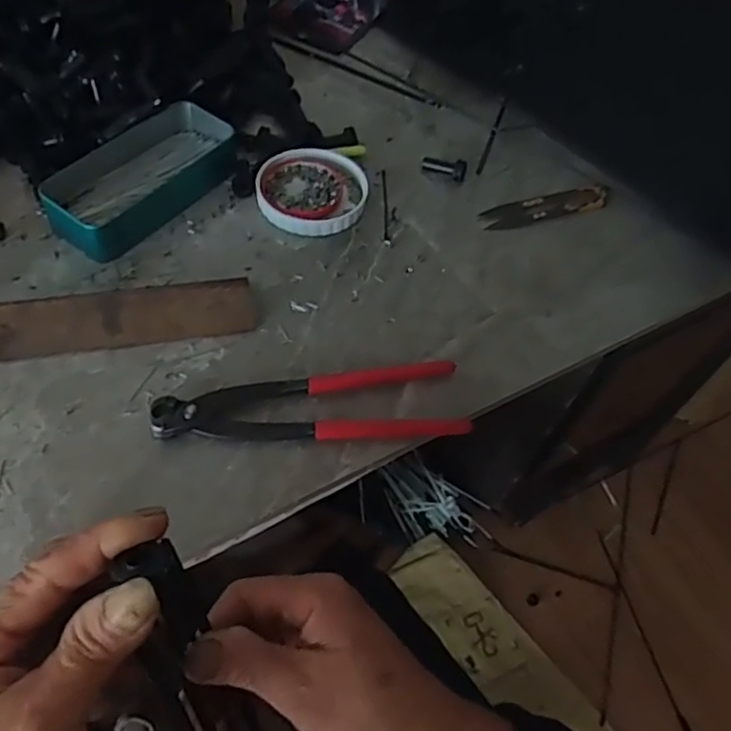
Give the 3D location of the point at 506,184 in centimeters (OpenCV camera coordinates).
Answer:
(12.9, -16.5, 60.6)

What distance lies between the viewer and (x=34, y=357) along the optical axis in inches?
17.32

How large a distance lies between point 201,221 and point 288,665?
13.99 inches

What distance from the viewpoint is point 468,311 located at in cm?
50.2

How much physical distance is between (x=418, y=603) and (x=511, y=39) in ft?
2.975

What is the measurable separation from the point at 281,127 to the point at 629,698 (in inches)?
42.36

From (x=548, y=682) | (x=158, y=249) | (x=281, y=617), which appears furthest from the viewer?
(x=548, y=682)

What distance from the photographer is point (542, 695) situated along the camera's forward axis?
3.585 feet

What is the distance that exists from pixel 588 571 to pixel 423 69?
3.137 ft

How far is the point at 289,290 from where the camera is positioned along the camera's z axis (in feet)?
1.623

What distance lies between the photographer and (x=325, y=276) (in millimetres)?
506

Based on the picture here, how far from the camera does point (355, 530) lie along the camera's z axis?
1218 millimetres

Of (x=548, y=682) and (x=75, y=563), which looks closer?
(x=75, y=563)

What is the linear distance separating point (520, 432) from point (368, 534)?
38.5 cm

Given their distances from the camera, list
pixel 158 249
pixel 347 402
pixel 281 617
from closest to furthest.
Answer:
pixel 281 617, pixel 347 402, pixel 158 249

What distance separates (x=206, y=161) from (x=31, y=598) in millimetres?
388

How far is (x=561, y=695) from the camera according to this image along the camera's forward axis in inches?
43.58

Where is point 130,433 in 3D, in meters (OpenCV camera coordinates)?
(-0.147, 0.042, 0.414)

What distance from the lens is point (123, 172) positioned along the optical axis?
0.537m

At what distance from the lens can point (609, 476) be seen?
131.7 centimetres

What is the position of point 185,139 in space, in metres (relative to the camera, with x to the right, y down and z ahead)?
(-0.154, -0.193, 0.563)

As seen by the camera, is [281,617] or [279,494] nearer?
[281,617]

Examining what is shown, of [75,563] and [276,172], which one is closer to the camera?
[75,563]
